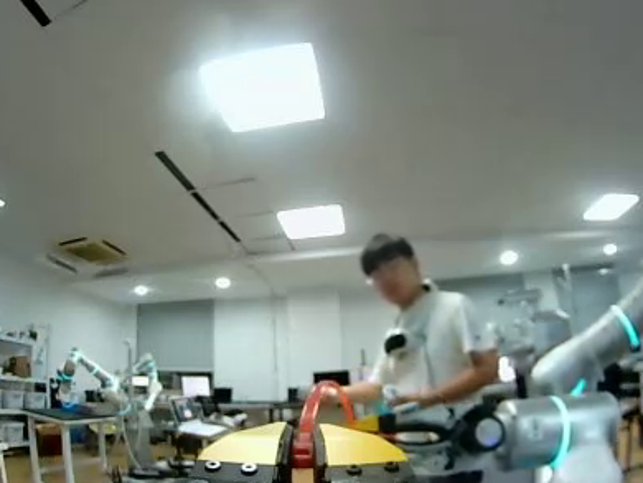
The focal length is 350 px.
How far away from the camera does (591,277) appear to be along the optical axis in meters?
4.950

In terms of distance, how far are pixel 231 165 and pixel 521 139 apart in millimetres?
2245

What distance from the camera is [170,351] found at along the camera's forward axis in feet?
16.709

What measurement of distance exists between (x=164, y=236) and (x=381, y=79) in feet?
9.027

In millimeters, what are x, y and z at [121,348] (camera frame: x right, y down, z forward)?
(-3460, 1787, 5118)

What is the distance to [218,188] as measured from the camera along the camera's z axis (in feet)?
9.139

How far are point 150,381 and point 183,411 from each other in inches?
34.19

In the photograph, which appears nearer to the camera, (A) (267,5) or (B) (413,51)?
(A) (267,5)

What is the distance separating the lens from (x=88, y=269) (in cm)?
407.7

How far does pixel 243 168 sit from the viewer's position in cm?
256.6

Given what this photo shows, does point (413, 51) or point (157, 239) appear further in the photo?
point (157, 239)

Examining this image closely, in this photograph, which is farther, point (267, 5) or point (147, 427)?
point (147, 427)

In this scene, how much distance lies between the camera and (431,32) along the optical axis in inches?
59.42

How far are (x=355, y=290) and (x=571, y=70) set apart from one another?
4241mm

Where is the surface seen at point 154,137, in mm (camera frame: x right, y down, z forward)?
(-1096, -714, 2066)

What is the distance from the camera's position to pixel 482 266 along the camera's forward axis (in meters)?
4.876

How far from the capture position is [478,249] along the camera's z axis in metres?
4.284
